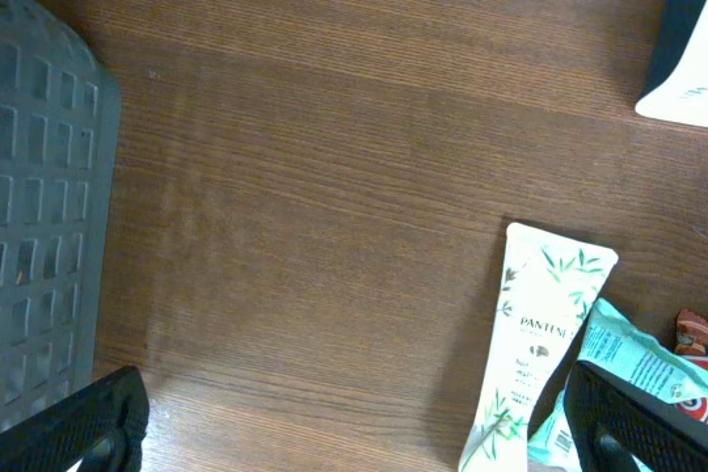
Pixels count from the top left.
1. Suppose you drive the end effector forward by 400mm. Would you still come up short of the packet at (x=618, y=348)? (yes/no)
No.
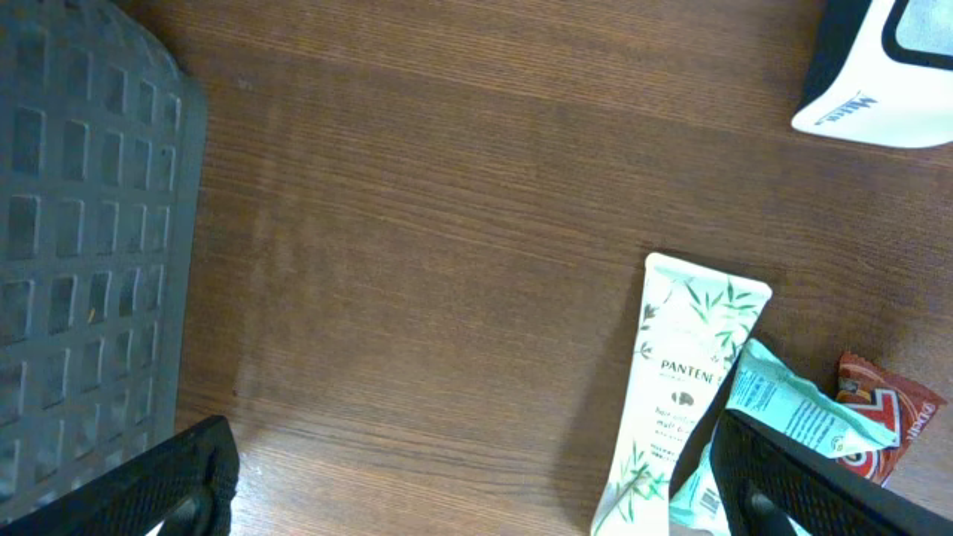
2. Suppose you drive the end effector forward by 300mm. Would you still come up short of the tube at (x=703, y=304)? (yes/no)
No.
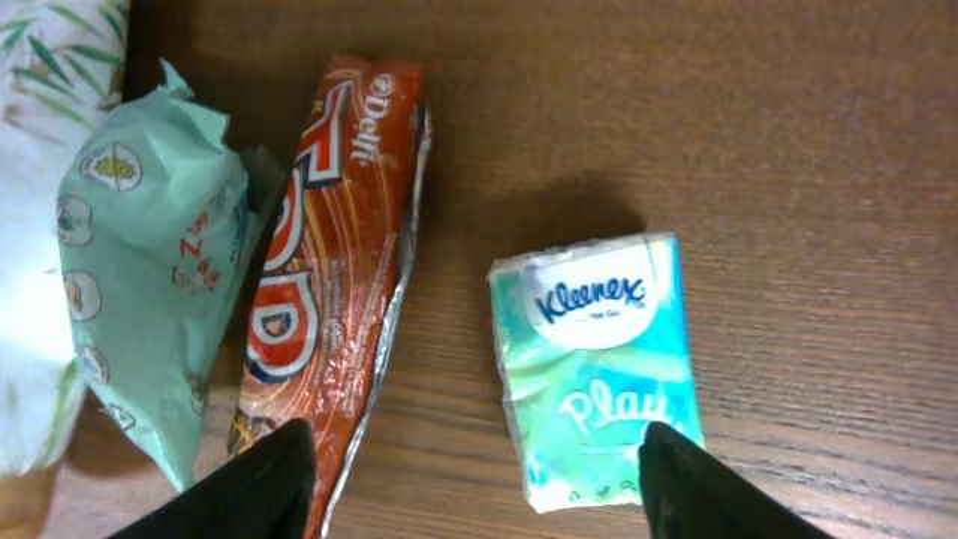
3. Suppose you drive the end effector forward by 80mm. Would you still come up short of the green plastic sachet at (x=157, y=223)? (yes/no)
No.
